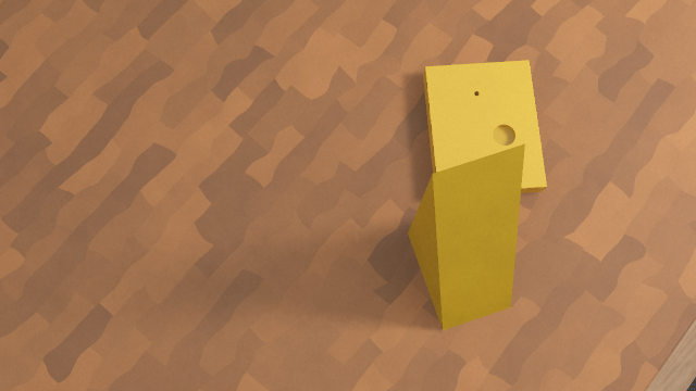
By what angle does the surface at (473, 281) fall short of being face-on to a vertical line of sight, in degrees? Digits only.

65

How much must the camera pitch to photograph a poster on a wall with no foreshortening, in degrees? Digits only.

76

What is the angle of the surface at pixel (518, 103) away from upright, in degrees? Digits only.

90

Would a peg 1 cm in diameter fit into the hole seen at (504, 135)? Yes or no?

Yes.

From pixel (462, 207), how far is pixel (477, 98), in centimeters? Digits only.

19

